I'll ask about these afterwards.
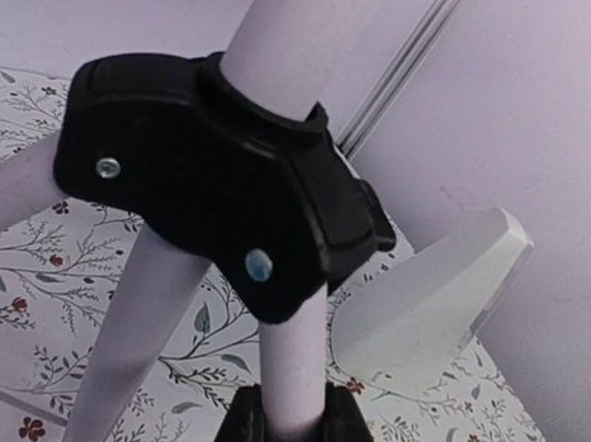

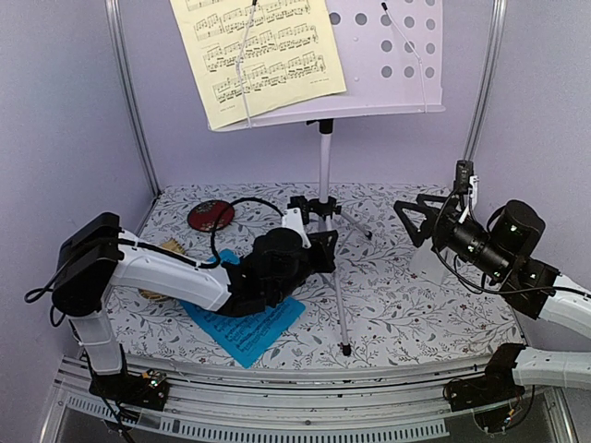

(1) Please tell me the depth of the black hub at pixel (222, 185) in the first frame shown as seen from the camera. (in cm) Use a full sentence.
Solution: By my estimate, the black hub at pixel (222, 185) in the first frame shown is 6.9 cm from the camera.
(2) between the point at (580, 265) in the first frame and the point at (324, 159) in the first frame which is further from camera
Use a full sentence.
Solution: In terms of distance to the camera, between the point at (580, 265) in the first frame and the point at (324, 159) in the first frame the larger belongs to the point at (580, 265) in the first frame.
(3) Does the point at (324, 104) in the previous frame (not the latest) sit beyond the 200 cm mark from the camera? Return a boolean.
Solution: False
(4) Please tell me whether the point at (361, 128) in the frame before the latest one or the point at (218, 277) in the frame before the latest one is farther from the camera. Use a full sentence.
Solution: Ranking the point at (361, 128) in the frame before the latest one and the point at (218, 277) in the frame before the latest one by depth, the farther comes out as the point at (361, 128) in the frame before the latest one.
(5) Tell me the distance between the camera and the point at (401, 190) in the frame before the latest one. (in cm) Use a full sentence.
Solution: Seen from the camera, the point at (401, 190) in the frame before the latest one lies at a depth of 74.4 cm.
